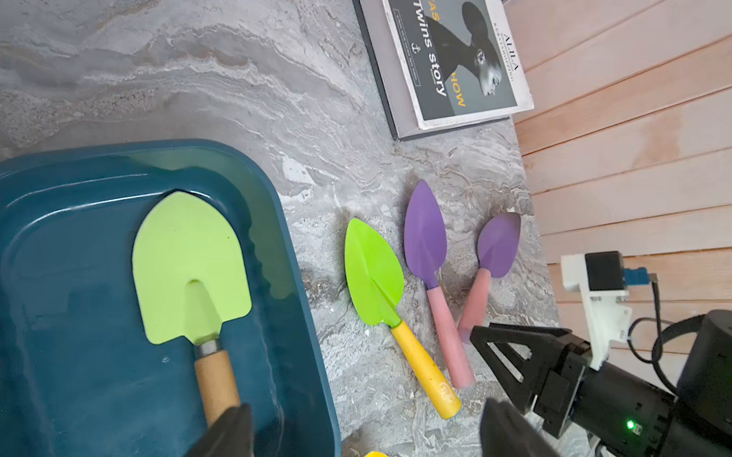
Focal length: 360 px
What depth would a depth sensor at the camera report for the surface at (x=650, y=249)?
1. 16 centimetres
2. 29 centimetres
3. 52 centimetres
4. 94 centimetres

3. 52 centimetres

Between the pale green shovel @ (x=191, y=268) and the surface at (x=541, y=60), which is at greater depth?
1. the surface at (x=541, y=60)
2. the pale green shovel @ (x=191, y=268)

1. the surface at (x=541, y=60)

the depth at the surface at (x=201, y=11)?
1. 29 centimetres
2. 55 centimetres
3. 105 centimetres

1. 29 centimetres

